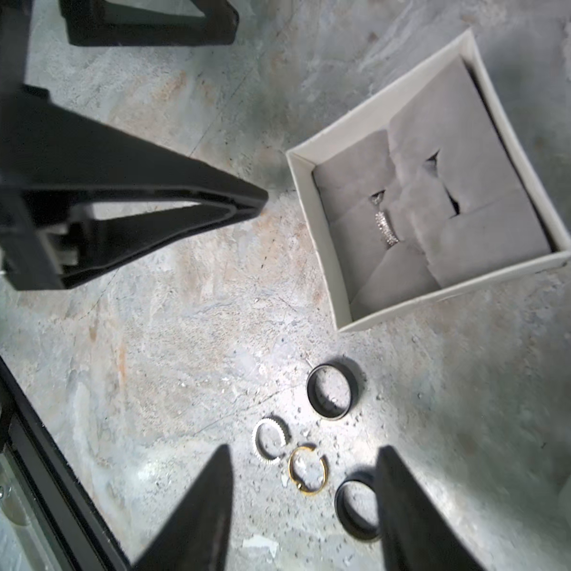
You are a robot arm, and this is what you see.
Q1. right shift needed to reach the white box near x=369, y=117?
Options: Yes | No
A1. Yes

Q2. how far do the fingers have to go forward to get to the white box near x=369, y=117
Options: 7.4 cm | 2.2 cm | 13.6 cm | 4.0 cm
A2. 7.4 cm

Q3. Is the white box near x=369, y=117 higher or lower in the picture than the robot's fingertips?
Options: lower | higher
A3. higher

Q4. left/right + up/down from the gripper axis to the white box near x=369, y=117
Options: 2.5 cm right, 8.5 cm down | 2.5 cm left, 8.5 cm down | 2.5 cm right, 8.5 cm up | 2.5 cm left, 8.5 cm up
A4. 2.5 cm right, 8.5 cm up

